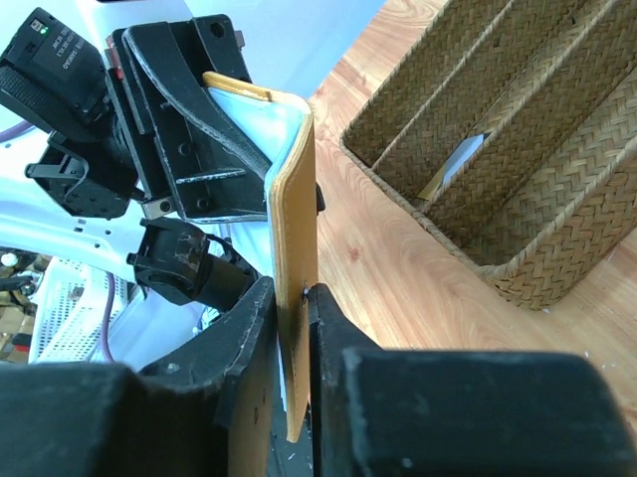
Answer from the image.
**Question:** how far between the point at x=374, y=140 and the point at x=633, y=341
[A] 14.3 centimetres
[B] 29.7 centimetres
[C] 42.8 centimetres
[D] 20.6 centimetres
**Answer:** B

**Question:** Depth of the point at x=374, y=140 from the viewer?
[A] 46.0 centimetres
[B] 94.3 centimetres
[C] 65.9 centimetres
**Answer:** A

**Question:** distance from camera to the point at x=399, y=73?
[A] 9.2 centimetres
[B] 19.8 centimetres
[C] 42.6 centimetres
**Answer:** C

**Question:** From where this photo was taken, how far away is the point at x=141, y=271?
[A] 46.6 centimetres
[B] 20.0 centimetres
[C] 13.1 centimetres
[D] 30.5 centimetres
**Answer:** A

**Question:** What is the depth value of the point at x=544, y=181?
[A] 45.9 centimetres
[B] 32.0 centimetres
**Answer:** B

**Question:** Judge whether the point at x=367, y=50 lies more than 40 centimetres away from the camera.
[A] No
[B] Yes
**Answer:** B

